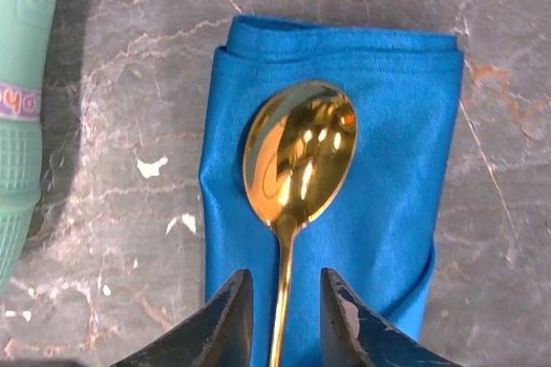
forward reach from the gripper tips to the napkin @ <393, 67>: 55 millimetres
the spoon @ <303, 130> L-R distance from jaws: right 6 millimetres
left/right shift for the napkin @ <393, 67>: right 36 millimetres
forward reach from the gripper tips to the spoon @ <303, 130>: 33 millimetres
